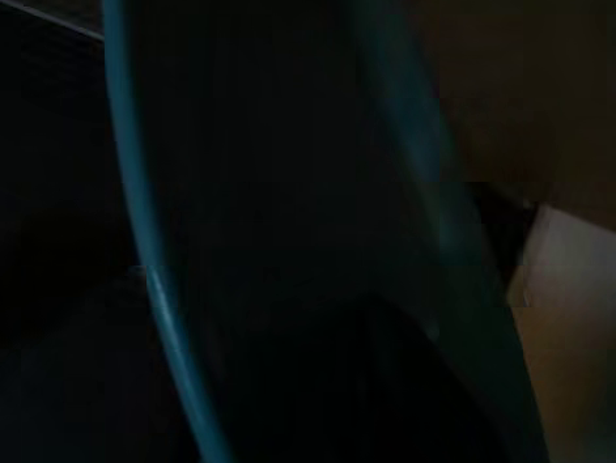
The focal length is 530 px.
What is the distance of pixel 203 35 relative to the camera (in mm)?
90

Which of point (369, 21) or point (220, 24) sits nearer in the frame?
point (220, 24)

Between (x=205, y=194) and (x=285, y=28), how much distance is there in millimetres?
58

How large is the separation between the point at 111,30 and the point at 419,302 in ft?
0.376

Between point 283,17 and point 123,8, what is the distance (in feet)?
0.170

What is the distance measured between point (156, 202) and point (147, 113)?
0.044ft

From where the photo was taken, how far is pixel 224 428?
2.66 inches

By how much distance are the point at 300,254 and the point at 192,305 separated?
3.4cm

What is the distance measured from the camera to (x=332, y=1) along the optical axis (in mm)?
144

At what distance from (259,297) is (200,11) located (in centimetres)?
5.0

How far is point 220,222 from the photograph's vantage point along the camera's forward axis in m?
0.080

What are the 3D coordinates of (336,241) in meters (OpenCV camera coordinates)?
(0.006, 0.002, 0.116)

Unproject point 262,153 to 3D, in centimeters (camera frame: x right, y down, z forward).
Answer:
(-0.9, -1.4, 9.8)

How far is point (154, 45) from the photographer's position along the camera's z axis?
7.8 cm

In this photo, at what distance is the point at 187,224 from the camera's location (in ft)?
0.243

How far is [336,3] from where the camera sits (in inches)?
5.76

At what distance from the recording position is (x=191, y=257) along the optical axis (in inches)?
2.85

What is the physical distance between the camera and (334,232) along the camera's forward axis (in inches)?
4.64

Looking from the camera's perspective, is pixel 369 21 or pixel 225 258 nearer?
pixel 225 258

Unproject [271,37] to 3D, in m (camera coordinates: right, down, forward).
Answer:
(-0.008, -0.041, 0.113)
